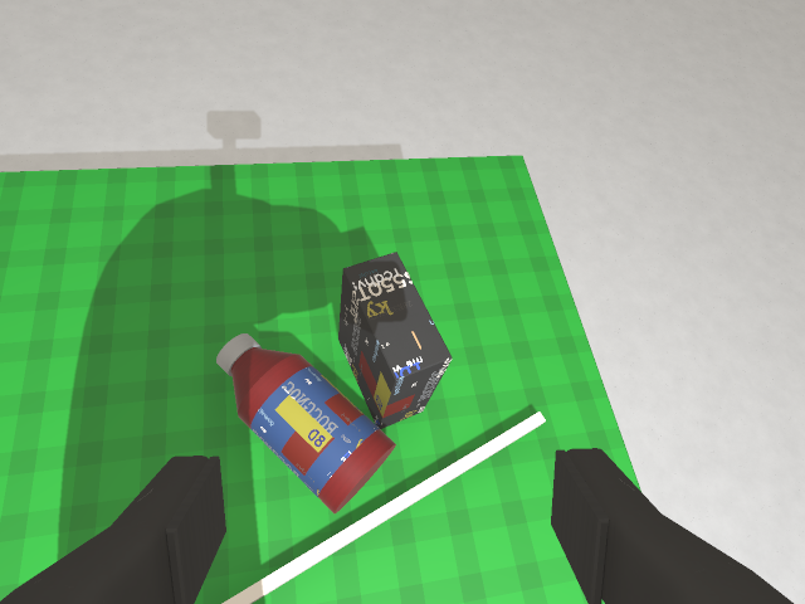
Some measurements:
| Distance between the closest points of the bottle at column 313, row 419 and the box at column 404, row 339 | 0.007 metres |
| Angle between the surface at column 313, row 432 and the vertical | 76° |
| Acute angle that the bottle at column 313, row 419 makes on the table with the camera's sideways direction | 42° |
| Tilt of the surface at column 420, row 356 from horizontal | 0° |
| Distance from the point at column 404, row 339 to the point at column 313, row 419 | 0.081 metres |
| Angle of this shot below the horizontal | 60° |
